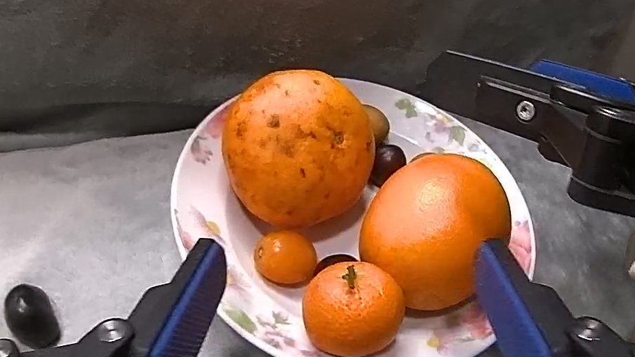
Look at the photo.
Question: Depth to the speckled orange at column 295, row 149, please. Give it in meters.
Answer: Roughly 0.171m

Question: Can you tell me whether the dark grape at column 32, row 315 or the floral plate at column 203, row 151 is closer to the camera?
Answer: The dark grape

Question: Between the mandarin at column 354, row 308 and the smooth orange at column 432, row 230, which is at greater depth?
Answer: The smooth orange

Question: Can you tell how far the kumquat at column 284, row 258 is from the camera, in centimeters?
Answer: Roughly 17.2cm

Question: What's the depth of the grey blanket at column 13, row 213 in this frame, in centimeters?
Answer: Roughly 16.6cm

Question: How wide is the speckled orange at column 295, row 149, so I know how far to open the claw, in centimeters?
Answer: Roughly 6.9cm

